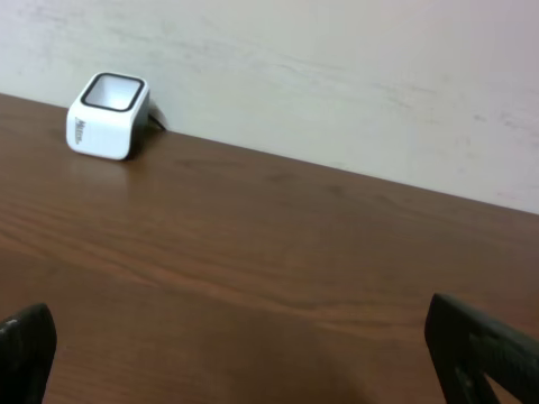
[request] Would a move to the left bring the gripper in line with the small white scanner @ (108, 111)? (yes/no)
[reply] Yes.
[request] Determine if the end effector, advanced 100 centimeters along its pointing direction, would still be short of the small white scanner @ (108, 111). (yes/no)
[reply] No.
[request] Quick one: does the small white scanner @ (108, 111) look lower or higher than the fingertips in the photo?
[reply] Higher.
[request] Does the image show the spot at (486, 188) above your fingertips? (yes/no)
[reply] Yes.
